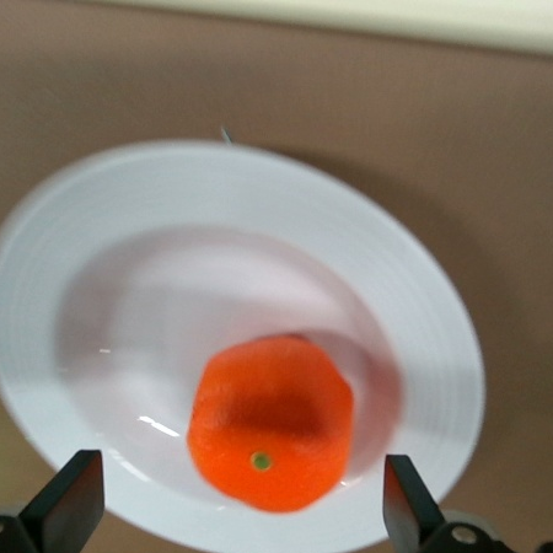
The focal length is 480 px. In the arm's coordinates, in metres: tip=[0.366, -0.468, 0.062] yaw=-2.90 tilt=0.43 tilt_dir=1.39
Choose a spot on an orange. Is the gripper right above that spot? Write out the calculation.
Orange: at (268, 439)
Spot straight below the gripper: (255, 443)
Gap right in the image ≈ 0.005 m
Gap up in the image ≈ 0.001 m
Image right, in the arm's axes = (cos(yaw), sin(yaw)) = (cos(-2.90), sin(-2.90)) = (-0.971, -0.239)
Image up, in the arm's axes = (-sin(yaw), cos(yaw)) = (0.239, -0.971)
Move = gap right × image right + gap up × image up = 0.005 × (-0.971, -0.239) + 0.001 × (0.239, -0.971) = (-0.005, -0.002) m
Target = tip + move = (0.366, -0.468) + (-0.005, -0.002) = (0.361, -0.470) m
Length of the move = √((-0.005)² + (-0.002)²) = 0.005 m
Lined up (within 0.02 m)? 0.005 < 0.02, so yes
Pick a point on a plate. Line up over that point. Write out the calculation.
Plate: at (160, 254)
Spot straight below the gripper: (255, 443)
Gap right in the image ≈ -0.046 m
Gap up in the image ≈ 0.058 m
Image right, in the arm's axes = (cos(yaw), sin(yaw)) = (cos(-2.90), sin(-2.90)) = (-0.971, -0.239)
Image up, in the arm's axes = (-sin(yaw), cos(yaw)) = (0.239, -0.971)
Move = gap right × image right + gap up × image up = -0.046 × (-0.971, -0.239) + 0.058 × (0.239, -0.971) = (0.059, -0.045) m
Target = tip + move = (0.366, -0.468) + (0.059, -0.045) = (0.425, -0.513) m
Length of the move = √(0.059² + (-0.045)²) = 0.074 m
Lined up before the move (within 0.02 m)? 0.074 ≥ 0.02, so no
